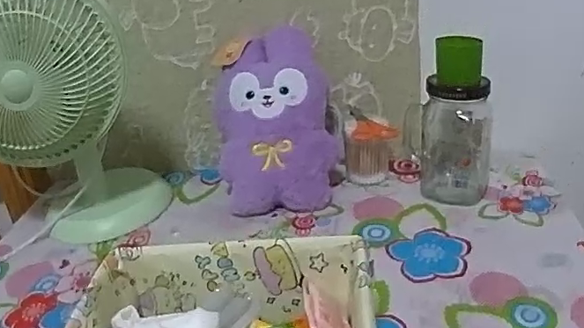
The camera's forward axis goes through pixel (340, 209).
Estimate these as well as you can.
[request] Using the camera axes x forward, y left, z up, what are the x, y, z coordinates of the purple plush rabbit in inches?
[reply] (23.5, 2.5, 3.0)
